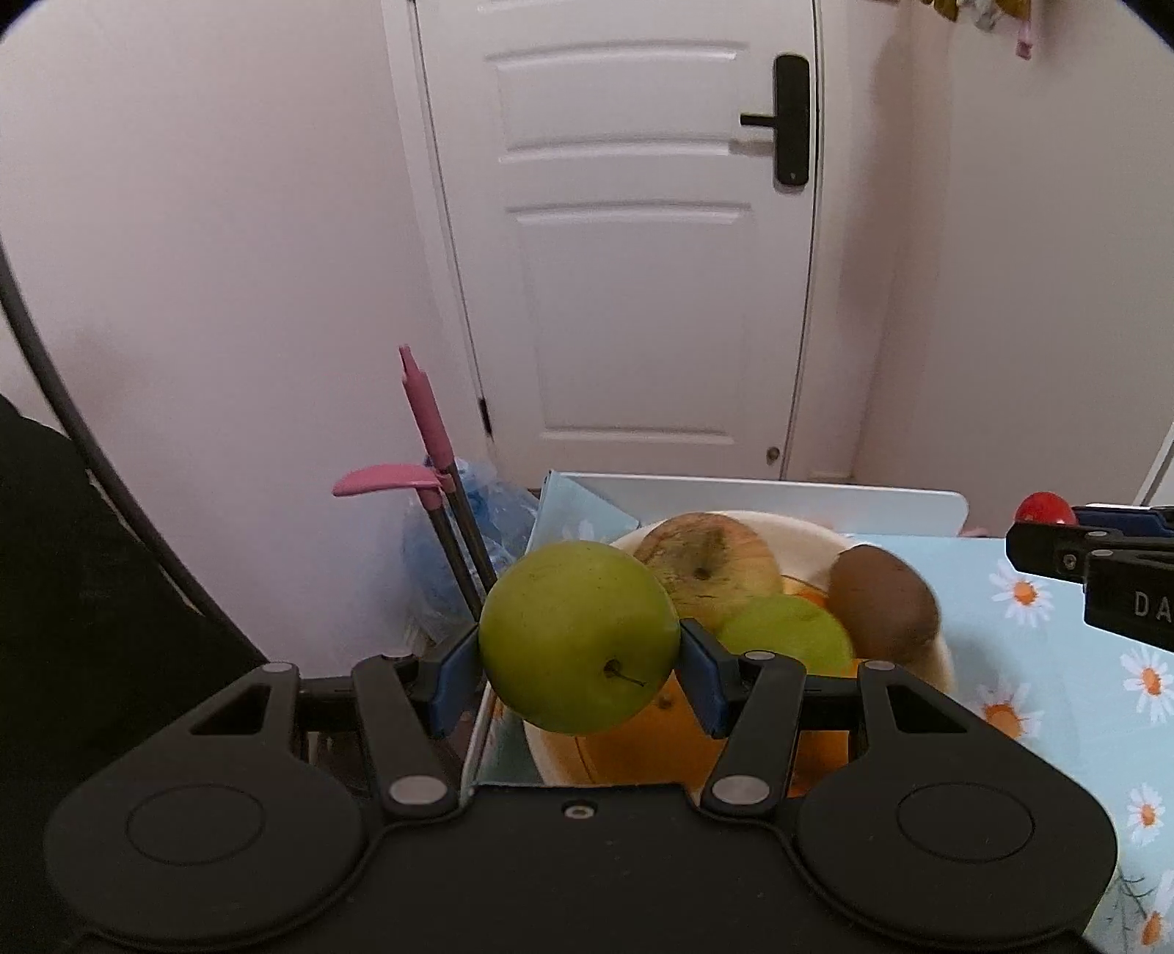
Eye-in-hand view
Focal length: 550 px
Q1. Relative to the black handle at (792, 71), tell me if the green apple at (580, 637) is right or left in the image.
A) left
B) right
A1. A)

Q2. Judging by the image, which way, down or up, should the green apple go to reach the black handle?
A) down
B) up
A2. B)

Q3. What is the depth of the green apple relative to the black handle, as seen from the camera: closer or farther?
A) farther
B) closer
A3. B)

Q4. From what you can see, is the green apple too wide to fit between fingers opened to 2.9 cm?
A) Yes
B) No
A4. A)

